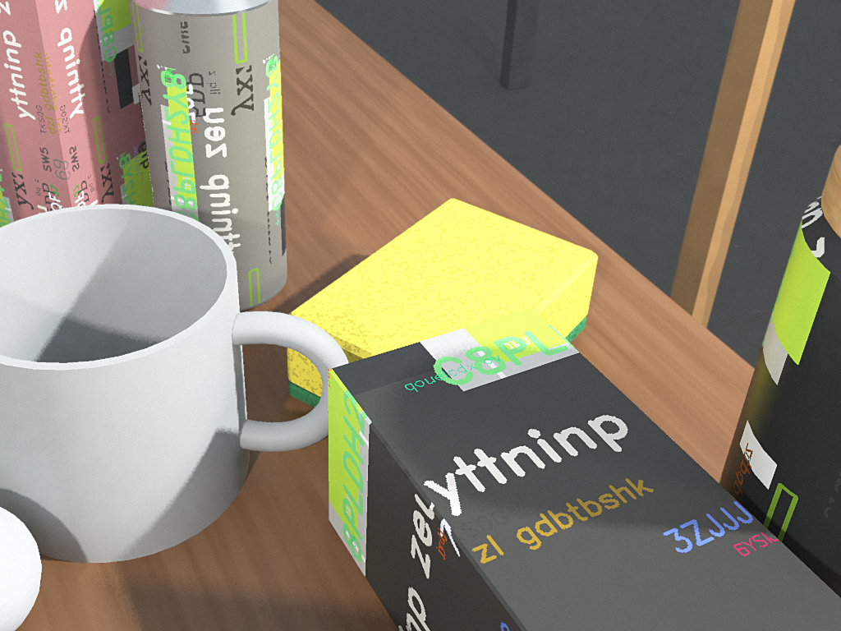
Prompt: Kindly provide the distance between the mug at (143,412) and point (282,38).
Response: Around 442 mm.

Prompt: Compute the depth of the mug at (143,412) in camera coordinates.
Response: Around 289 mm.

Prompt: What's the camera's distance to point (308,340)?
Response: Around 310 mm.

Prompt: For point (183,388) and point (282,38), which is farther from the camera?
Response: Point (282,38).

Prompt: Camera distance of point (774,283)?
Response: Around 2181 mm.

